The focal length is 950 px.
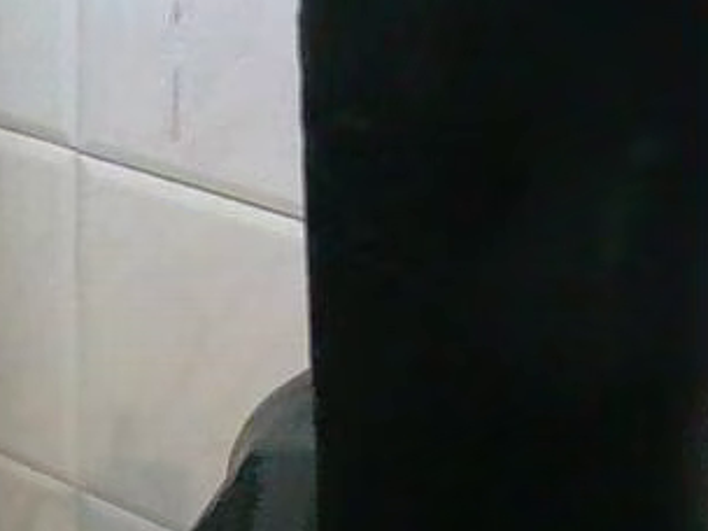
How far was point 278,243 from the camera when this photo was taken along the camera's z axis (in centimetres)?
46.9

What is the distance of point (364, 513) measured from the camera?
5.7cm

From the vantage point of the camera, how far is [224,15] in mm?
441

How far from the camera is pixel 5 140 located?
0.532m

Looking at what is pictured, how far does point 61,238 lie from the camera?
0.539 meters

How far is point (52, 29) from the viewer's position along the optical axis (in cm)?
49.1
